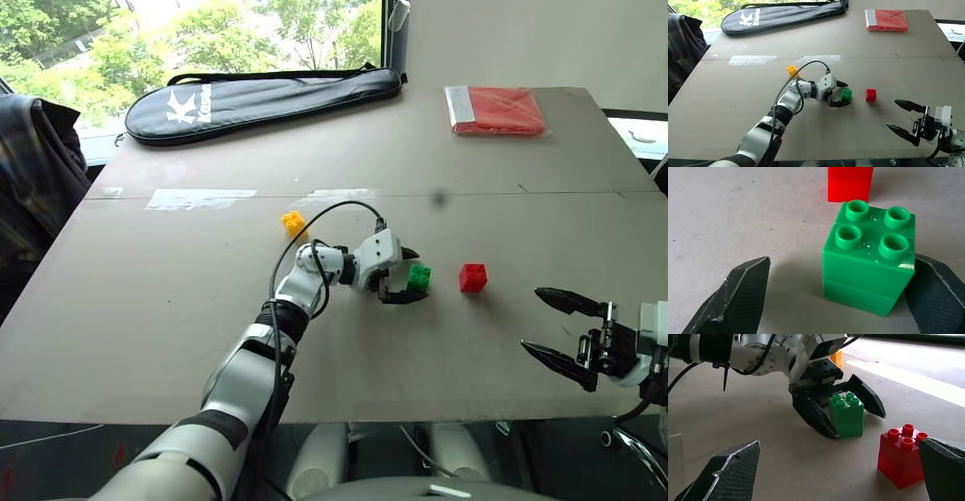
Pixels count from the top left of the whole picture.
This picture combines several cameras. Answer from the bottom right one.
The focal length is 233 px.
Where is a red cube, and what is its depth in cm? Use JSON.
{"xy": [903, 455], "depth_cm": 17.6}
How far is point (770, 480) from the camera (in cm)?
20.2
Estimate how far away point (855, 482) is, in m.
0.20
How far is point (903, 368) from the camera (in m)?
0.46
